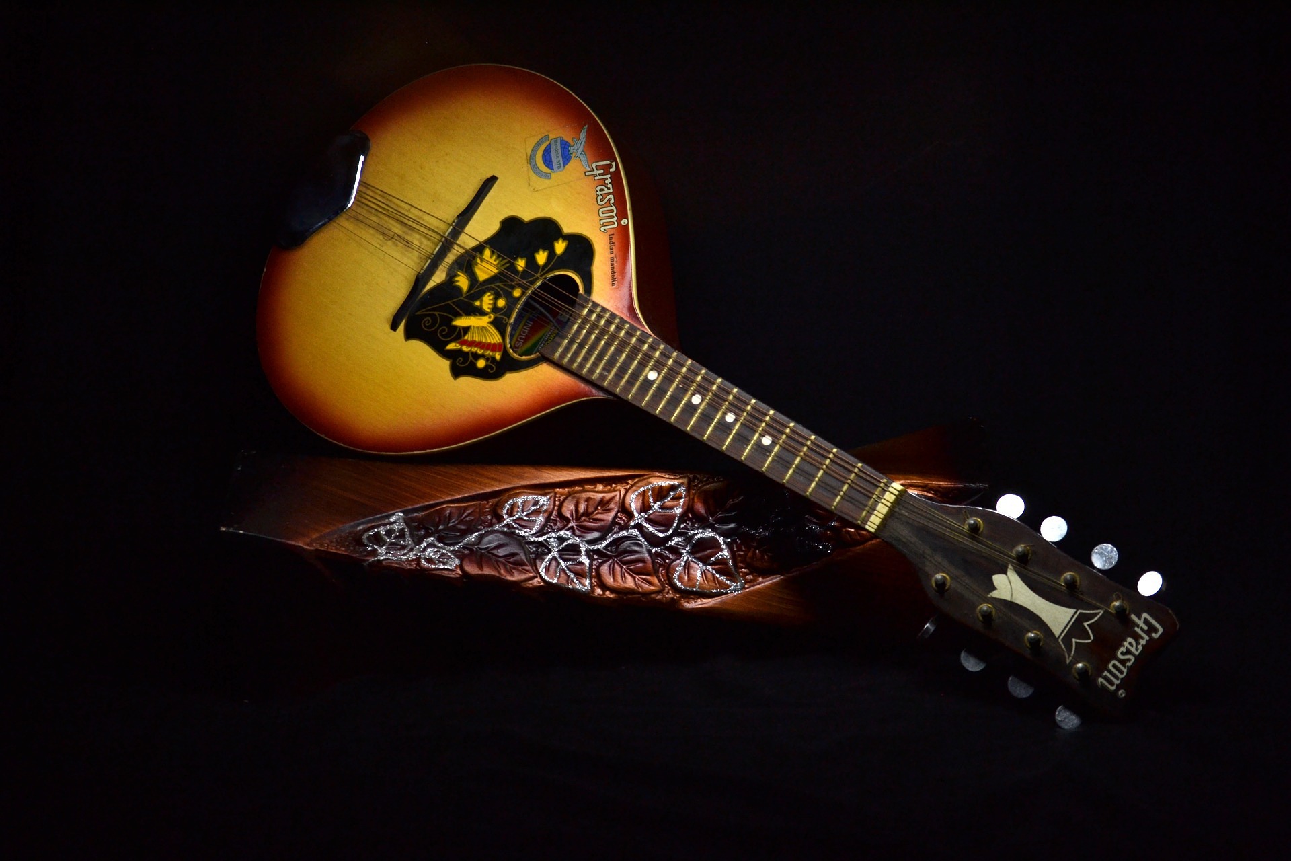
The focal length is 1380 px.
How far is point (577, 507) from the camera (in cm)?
83.6
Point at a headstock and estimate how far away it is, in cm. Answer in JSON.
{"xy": [1032, 598], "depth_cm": 70.8}
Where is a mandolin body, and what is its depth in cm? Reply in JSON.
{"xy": [470, 283], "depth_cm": 82.9}
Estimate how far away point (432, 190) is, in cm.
85.0
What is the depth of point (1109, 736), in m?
0.720
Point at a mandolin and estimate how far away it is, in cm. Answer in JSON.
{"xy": [554, 318], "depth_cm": 81.4}
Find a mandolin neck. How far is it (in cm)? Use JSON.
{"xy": [719, 414], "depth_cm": 76.6}
